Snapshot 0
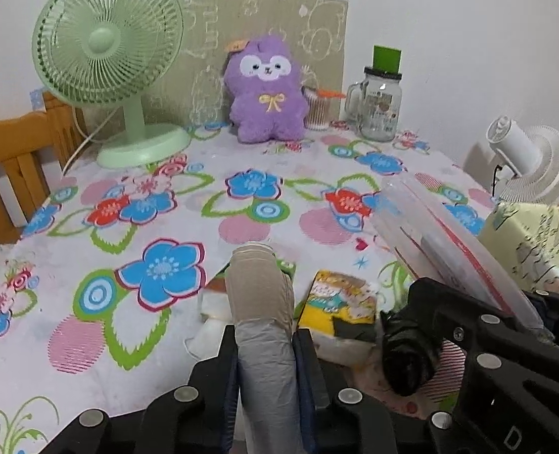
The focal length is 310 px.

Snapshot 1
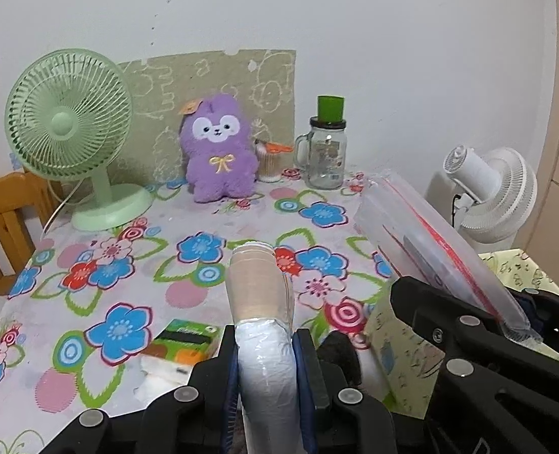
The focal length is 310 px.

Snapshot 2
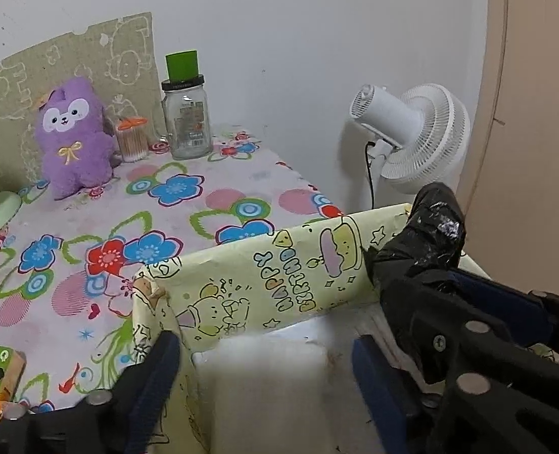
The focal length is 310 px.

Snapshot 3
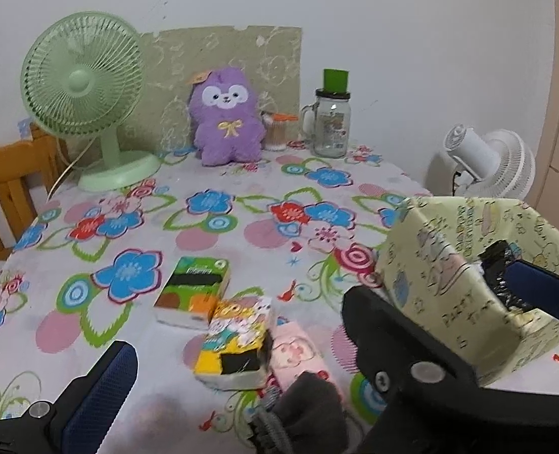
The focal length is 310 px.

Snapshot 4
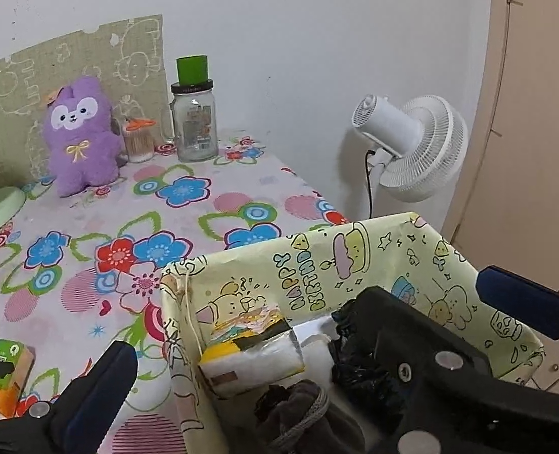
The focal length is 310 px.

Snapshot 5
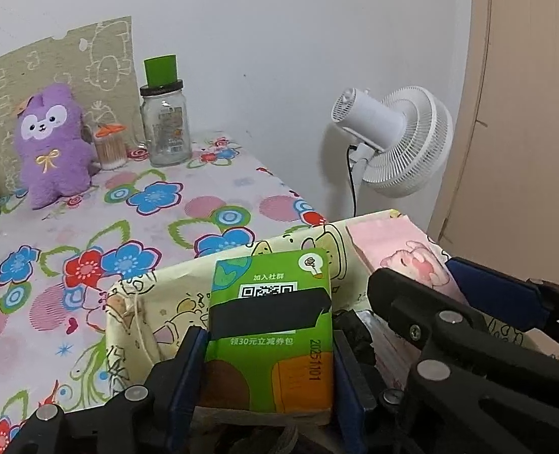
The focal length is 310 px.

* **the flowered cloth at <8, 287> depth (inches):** 10.5
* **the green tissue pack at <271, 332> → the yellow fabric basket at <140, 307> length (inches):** 3.4
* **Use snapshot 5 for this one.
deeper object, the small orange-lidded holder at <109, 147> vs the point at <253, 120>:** point at <253, 120>
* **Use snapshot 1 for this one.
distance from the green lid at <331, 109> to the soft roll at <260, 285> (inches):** 20.5
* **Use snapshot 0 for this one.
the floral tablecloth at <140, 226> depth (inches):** 12.8
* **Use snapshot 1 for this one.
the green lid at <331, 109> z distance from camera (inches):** 22.1
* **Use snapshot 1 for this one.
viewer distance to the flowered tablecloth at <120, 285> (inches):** 14.7
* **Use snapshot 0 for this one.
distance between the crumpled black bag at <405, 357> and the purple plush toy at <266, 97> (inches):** 18.1
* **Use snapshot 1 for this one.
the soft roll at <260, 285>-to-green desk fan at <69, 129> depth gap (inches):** 9.7
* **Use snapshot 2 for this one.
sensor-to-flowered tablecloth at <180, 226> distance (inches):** 14.3
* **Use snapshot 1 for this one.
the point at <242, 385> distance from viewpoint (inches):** 3.7
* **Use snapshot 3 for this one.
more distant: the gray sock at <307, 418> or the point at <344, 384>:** point at <344, 384>
